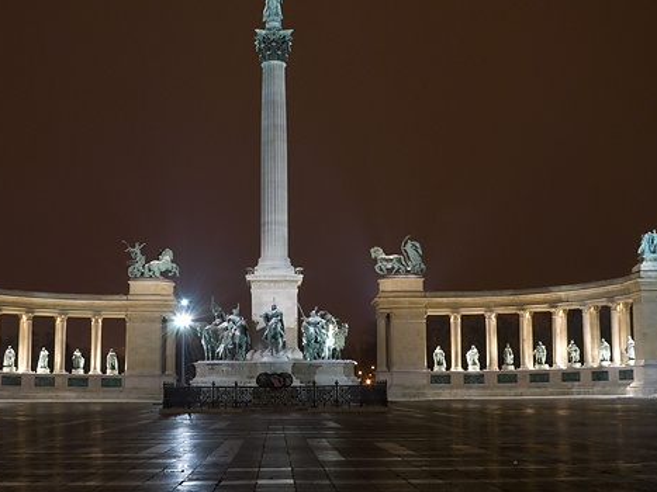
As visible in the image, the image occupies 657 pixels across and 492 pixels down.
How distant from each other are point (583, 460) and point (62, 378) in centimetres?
6772

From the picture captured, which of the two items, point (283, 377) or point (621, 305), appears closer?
point (283, 377)

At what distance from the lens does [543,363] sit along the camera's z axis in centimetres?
8115

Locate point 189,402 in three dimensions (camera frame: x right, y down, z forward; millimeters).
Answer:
(-6564, 7399, 40540)

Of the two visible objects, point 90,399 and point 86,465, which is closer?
point 86,465

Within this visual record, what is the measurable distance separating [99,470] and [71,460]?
2231 millimetres

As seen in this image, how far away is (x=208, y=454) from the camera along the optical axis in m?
19.0

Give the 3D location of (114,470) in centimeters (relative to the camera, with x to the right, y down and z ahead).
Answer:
(-398, 418, 1591)

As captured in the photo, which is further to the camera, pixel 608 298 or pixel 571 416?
pixel 608 298

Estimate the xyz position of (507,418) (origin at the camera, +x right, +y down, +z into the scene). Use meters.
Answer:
(7.31, 7.10, 36.18)

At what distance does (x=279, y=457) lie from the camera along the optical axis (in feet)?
60.3

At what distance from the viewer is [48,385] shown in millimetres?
77452

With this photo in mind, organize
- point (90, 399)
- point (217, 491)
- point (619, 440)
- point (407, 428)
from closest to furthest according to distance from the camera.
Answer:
point (217, 491) → point (619, 440) → point (407, 428) → point (90, 399)

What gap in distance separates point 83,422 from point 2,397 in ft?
140

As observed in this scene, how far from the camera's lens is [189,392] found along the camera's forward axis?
40.6 meters

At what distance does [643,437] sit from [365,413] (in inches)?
642

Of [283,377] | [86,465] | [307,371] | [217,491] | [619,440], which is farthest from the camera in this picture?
[307,371]

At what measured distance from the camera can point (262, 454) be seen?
62.6 feet

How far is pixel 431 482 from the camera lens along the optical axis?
14.0 metres

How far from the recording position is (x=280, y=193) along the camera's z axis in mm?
62130

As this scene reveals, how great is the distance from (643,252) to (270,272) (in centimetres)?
3439

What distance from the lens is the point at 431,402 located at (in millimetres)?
62552

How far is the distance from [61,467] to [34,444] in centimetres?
607
